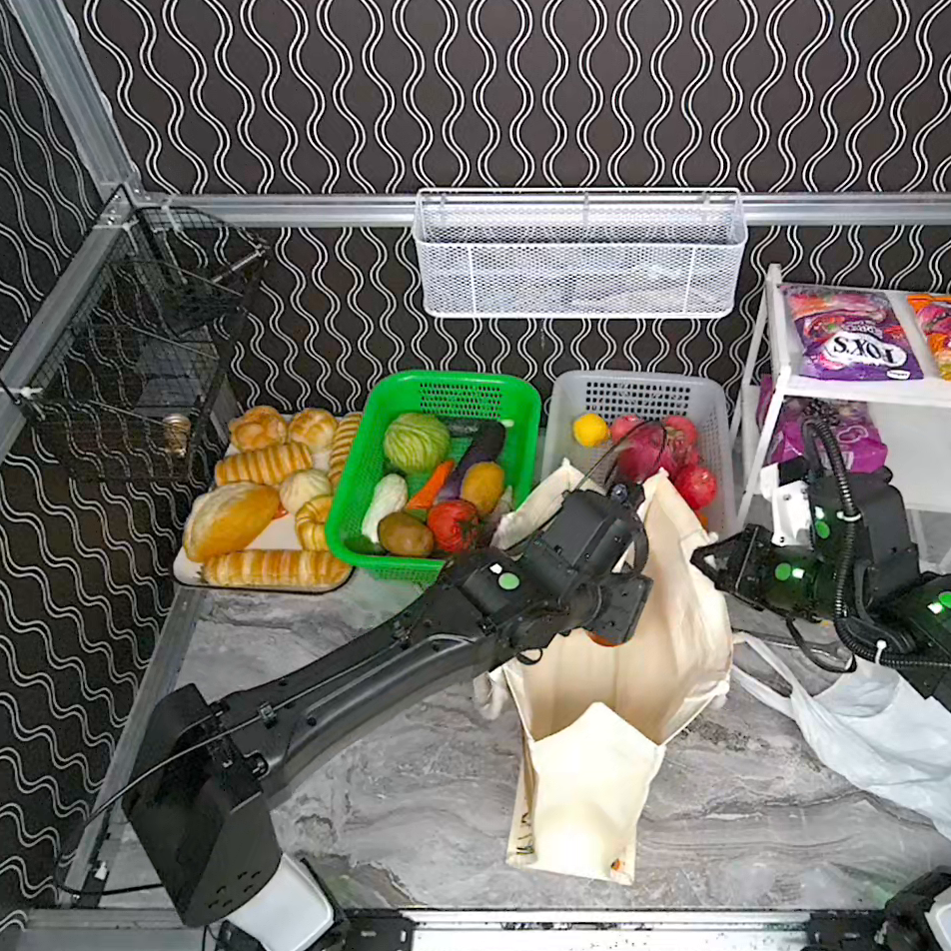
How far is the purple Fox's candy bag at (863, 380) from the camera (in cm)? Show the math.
Opposite edges: (802, 380), (924, 379)
Actual span ≈ 13.2 cm
Span in the image = √((924 - 802)² + (380 - 379)²) = 122 px
Focal length ≈ 750 px
Distance from the camera = focal length · actual span / span in the image = 750 · 13.2 / 122 = 81.1 cm
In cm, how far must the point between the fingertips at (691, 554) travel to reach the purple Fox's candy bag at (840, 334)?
29.4
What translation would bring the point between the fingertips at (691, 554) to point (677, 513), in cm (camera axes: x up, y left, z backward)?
4.2, 1.0, -2.7
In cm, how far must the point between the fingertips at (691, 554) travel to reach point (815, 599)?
16.3
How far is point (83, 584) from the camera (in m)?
0.867
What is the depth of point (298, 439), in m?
1.176
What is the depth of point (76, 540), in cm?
85.9
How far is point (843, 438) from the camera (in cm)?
91.1
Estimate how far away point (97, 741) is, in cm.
91.0
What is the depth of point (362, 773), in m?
0.884
